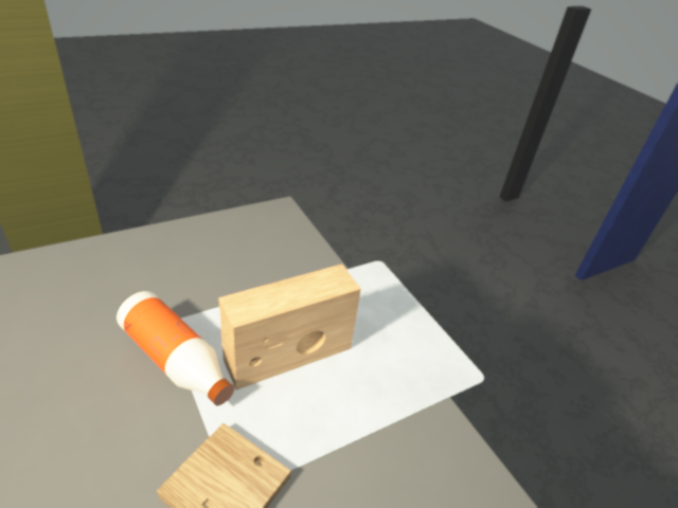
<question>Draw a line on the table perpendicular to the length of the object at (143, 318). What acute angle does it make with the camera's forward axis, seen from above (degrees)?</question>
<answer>about 43 degrees</answer>
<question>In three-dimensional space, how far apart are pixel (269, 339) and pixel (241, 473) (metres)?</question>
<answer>about 0.149 m</answer>
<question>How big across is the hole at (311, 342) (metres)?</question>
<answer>about 0.041 m</answer>
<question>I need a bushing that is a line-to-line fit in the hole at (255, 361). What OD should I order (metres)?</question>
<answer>about 0.016 m</answer>
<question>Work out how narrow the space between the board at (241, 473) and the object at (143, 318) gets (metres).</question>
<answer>about 0.021 m</answer>
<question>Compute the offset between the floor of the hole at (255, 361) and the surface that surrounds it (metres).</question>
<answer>about 0.008 m</answer>
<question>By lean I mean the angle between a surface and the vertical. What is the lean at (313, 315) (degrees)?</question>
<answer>about 0 degrees</answer>
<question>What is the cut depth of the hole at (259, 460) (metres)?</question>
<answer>about 0.009 m</answer>
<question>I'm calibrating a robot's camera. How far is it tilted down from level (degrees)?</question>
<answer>about 39 degrees</answer>
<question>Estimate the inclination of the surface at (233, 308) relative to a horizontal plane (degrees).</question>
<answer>about 0 degrees</answer>
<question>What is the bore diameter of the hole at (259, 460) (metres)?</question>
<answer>about 0.012 m</answer>
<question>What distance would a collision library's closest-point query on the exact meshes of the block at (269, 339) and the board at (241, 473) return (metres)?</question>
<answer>about 0.055 m</answer>
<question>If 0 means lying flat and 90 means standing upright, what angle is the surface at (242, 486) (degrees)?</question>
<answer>about 0 degrees</answer>
